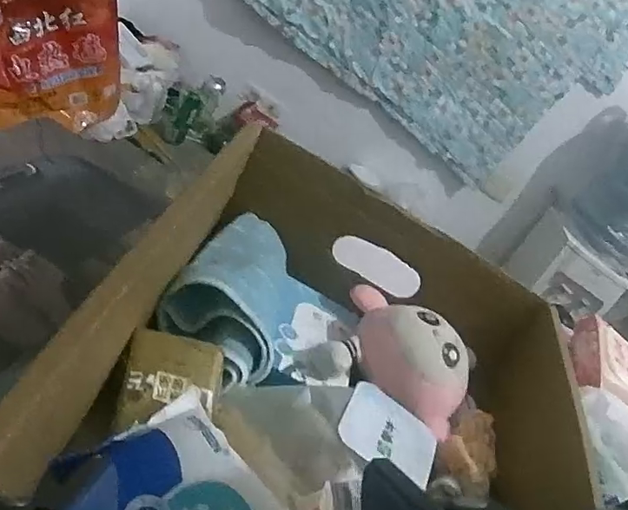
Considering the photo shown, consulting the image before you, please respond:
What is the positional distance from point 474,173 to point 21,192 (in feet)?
5.042

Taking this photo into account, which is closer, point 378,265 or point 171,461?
point 171,461

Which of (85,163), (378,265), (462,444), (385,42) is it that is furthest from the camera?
(385,42)

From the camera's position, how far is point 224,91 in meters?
1.806

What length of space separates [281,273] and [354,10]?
4.706 feet

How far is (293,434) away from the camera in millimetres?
333

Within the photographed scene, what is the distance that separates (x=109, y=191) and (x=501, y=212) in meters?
1.542

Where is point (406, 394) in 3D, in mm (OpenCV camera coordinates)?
(64, 93, 430)

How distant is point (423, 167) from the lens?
191.3 centimetres

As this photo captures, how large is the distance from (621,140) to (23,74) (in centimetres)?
158.4

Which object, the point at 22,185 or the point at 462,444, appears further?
the point at 22,185

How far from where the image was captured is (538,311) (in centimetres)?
50.6

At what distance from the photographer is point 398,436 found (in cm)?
36.2

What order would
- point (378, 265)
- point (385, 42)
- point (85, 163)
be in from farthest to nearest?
1. point (385, 42)
2. point (85, 163)
3. point (378, 265)

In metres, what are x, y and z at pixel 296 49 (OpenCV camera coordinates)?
(-0.041, -0.596, 1.805)

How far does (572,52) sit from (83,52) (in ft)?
4.251

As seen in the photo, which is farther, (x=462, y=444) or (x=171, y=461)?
(x=462, y=444)

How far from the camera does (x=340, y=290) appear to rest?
53.3 centimetres

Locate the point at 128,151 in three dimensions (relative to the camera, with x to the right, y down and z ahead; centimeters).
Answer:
(-45.4, -26.3, 154.6)

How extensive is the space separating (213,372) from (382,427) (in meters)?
0.102

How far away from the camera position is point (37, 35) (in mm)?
1260

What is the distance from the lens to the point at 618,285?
172.5cm

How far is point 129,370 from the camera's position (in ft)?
1.081
